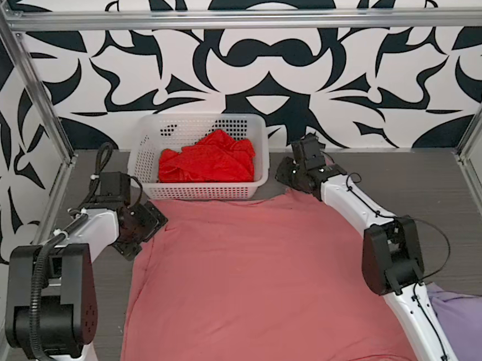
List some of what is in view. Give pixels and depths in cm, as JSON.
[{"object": "red t shirt", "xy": [218, 156], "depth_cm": 114.3}]
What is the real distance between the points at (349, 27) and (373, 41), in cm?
7.1
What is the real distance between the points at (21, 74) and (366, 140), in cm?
94.4
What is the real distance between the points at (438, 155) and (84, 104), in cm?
102.9
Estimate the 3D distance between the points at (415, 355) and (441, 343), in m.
0.048
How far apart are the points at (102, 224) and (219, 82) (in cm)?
57.6
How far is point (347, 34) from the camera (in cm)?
100.7
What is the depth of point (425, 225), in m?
0.718
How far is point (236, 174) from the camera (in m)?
1.127
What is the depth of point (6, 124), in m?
0.993
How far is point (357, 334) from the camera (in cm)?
87.8
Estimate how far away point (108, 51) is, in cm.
103.2
